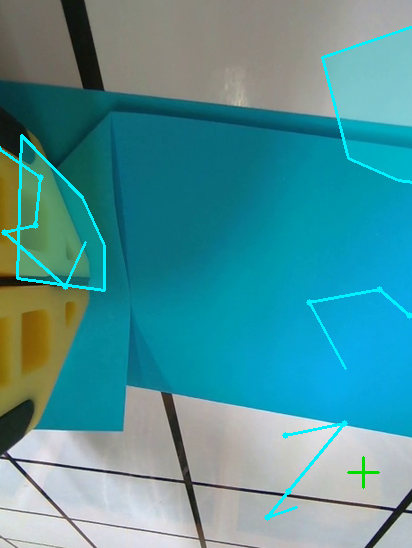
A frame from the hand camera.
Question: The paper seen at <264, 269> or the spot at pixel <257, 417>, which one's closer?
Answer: The paper seen at <264, 269>.

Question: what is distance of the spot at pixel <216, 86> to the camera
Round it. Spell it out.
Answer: Six centimetres.

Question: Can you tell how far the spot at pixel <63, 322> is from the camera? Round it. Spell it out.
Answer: Seven centimetres.

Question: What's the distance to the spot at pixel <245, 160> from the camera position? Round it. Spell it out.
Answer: Seven centimetres.

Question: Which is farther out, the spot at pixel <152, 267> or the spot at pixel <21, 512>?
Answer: The spot at pixel <21, 512>.

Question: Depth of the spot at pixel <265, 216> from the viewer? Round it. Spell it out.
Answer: Eight centimetres.

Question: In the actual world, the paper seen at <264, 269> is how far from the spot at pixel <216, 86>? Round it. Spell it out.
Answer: Four centimetres.

